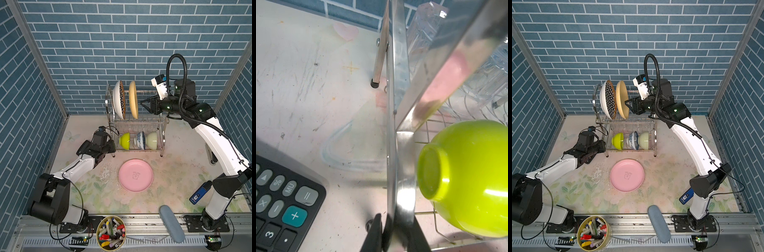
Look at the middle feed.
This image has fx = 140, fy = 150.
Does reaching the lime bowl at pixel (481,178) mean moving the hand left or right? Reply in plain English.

To center on the lime bowl at pixel (481,178), the arm must translate right.

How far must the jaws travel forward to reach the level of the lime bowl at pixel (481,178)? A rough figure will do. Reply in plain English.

The forward offset of the lime bowl at pixel (481,178) from the gripper's fingertips along the gripper's pointing direction is 2 cm.

